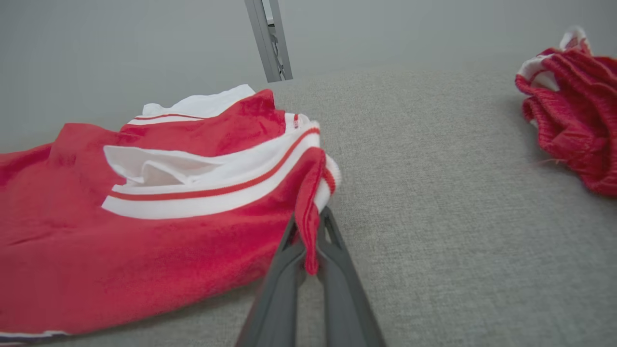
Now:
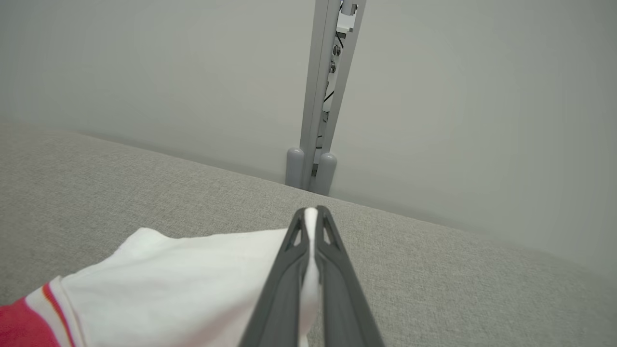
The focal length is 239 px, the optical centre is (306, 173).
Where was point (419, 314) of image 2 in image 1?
[373, 75]
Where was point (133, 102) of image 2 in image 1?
[147, 103]
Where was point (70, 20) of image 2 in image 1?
[81, 56]
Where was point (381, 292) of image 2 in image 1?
[345, 76]
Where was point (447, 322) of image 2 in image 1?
[395, 72]
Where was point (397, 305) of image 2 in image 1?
[357, 76]
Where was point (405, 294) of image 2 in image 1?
[363, 73]
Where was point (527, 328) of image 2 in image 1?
[461, 61]
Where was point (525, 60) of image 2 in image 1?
out of view
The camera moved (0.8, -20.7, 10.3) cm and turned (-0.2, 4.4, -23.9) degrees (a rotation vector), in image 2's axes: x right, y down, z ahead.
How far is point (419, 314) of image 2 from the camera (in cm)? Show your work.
Match in image 1: (373, 75)
Lens distortion: small
With the camera's turn undone = (373, 75) rotated by (0.2, -4.4, 23.9) degrees = (387, 107)
Shift in y = 107 − 314 = -207 px
Pixels from centre = 107 − 173 = -66 px
Depth = (focal length × move down − pixels from centre × move ahead) ÷ shift = (239 × (-20.7) − (-66) × 10.3) ÷ (-207) = (-4947.3 − (-679.8)) ÷ (-207) = -4267.5 ÷ (-207) = 20.6 cm
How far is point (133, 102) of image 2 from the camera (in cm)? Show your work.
Match in image 1: (147, 103)
Lens distortion: small
With the camera's turn undone = (147, 103) rotated by (0.2, -4.4, 23.9) degrees = (165, 33)
Shift in y = 33 − 102 = -69 px
Pixels from centre = 33 − 173 = -140 px
Depth = (focal length × move down − pixels from centre × move ahead) ÷ shift = (239 × (-20.7) − (-140) × 10.3) ÷ (-69) = (-4947.3 − (-1442)) ÷ (-69) = -3505.3 ÷ (-69) = 50.8 cm
